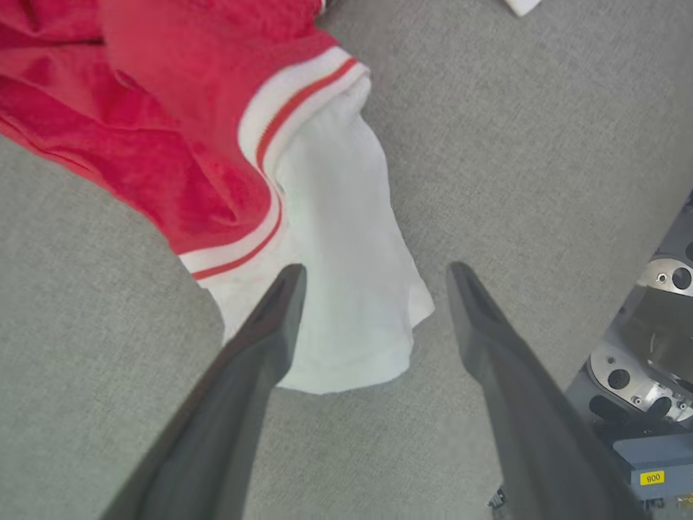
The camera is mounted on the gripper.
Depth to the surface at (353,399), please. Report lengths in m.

0.193m

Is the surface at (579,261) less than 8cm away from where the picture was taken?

no

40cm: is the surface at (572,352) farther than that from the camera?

no

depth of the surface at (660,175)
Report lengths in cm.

17.8cm

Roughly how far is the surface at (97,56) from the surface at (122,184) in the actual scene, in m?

0.055m

